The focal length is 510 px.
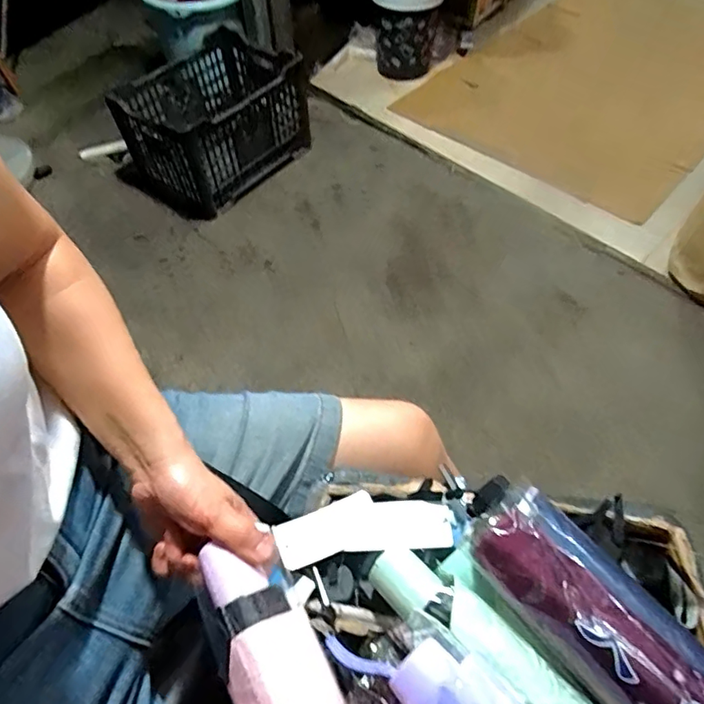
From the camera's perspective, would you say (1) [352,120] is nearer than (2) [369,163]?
No

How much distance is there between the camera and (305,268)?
1.35 meters

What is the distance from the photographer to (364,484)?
475 mm

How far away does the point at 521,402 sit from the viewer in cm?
114.8

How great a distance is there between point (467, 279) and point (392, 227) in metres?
0.27

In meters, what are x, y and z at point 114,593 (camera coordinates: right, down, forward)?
(-0.185, 0.188, 0.401)

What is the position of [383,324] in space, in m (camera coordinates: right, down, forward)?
(0.076, -0.066, 1.243)

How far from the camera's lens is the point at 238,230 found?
4.778 feet

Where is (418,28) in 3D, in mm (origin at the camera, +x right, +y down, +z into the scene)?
(231, -1117, 1776)

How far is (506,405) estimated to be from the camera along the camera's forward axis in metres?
1.15

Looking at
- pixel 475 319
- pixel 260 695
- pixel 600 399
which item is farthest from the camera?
pixel 475 319

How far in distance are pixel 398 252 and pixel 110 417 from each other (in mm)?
1061

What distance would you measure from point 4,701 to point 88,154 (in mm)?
1729

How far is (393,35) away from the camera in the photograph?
1.85 meters

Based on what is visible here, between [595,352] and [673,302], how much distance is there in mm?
255

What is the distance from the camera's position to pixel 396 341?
1.22 meters

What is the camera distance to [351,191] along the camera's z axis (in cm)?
148.3

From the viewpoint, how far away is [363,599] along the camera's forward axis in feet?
1.38

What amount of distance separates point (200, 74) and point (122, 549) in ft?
5.17

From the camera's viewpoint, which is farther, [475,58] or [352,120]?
[475,58]

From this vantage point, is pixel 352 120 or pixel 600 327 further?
pixel 352 120

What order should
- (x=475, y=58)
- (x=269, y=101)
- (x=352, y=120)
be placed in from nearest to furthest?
(x=269, y=101) < (x=352, y=120) < (x=475, y=58)

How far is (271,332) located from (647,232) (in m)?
1.05
